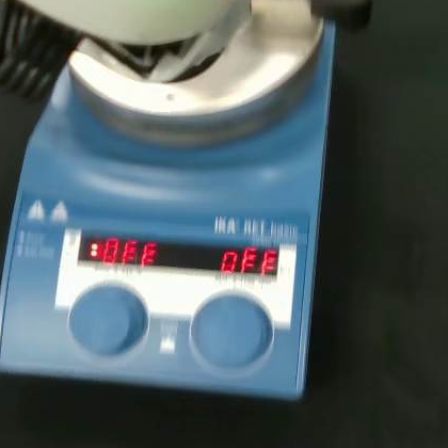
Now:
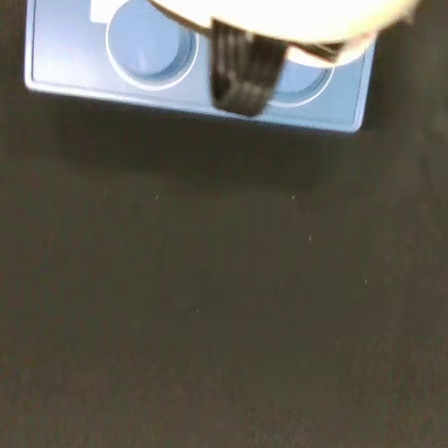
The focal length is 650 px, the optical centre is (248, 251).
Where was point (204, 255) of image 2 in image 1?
out of view
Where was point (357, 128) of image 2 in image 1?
[300, 394]
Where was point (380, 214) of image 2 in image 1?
out of view
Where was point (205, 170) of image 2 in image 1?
[158, 440]
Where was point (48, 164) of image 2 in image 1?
[9, 441]
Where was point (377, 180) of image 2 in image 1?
[328, 446]
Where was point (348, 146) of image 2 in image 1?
[298, 411]
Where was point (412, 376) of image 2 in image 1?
out of view
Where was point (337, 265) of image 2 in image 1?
out of view
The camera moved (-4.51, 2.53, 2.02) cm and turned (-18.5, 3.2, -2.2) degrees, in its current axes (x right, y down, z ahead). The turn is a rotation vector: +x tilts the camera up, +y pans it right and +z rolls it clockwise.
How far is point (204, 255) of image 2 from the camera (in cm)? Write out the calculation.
Same point in image 1: out of view, so can't triangulate
Depth by eye ≈ 32.2 cm
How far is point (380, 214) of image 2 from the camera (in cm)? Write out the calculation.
Same point in image 1: out of view, so can't triangulate
Depth by eye ≈ 32.7 cm
